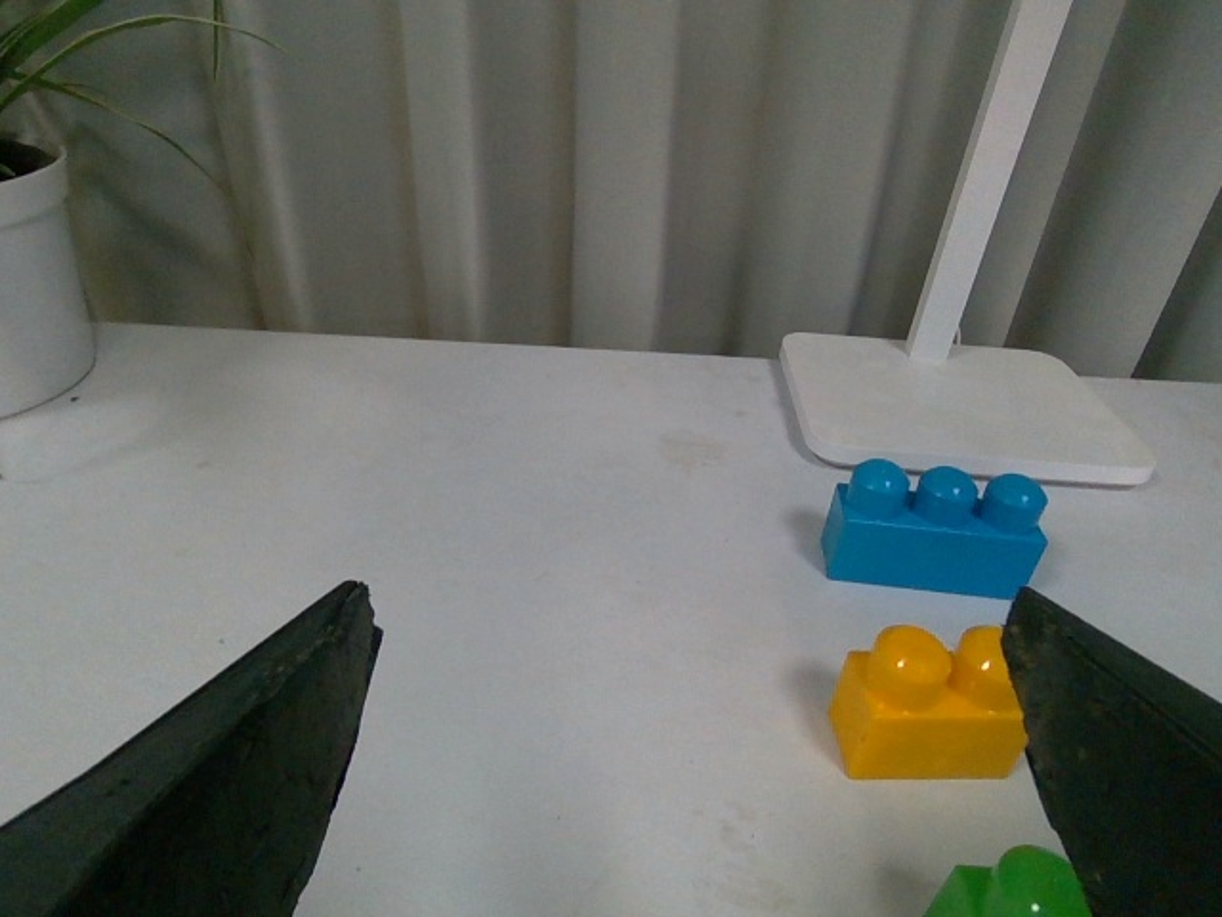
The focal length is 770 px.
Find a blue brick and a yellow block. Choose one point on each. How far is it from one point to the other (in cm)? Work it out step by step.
Blue brick: at (936, 533), depth: about 36.5 cm
Yellow block: at (930, 709), depth: about 27.3 cm
Offset across the image: about 6.9 cm
Depth offset = 36.5 - 27.3 = 9.2 cm
Straight-line distance = sqrt(offset across the image^2 + depth offset^2) = sqrt(6.9^2 + 9.2^2) = 11.5 cm
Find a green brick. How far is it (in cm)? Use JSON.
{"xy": [1012, 889], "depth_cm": 20.7}
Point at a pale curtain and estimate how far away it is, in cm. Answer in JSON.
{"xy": [575, 172], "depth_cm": 60.3}
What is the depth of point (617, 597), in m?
0.376
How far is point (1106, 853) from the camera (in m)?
0.081
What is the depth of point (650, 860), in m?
0.264
